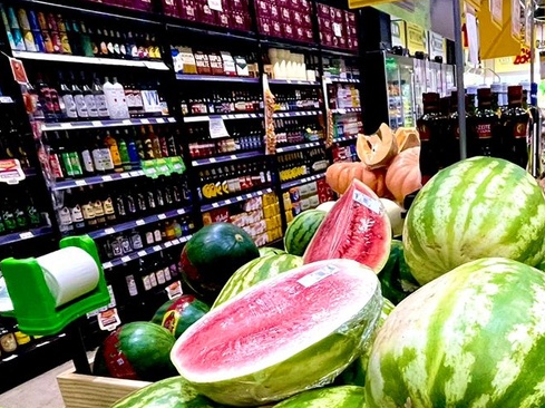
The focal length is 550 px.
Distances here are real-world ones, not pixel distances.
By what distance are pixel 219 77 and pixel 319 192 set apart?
2416 millimetres

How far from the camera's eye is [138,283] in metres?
5.98

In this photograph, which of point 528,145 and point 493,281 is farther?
point 528,145

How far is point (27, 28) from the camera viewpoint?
5148mm

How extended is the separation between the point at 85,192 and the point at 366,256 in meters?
4.71

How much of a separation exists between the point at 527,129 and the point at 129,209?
418cm

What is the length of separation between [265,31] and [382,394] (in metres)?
7.27

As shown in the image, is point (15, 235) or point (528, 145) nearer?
point (528, 145)

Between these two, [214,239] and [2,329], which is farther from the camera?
[2,329]

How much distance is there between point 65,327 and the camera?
1.62 metres

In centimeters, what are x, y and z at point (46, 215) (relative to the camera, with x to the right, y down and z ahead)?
(-172, 17, 513)

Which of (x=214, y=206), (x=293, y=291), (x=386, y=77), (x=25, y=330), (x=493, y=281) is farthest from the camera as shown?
(x=386, y=77)

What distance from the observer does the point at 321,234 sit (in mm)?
1446

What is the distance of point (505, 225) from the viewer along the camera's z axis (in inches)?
41.9

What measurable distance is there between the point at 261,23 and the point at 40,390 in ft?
16.0

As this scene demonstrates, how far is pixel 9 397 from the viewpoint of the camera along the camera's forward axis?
4486mm

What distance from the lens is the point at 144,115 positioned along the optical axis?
6.03m

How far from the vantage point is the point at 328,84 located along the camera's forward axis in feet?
29.3

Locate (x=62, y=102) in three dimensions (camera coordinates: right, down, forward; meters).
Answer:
(-1.57, -0.75, 5.30)

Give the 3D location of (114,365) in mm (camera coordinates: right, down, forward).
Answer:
(-380, 420, 1488)

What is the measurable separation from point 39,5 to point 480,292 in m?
5.09

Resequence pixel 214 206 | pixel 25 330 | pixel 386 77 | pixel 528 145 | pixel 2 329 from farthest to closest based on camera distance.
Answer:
pixel 386 77 → pixel 214 206 → pixel 2 329 → pixel 528 145 → pixel 25 330

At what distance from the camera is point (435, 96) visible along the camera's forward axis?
3.01 meters
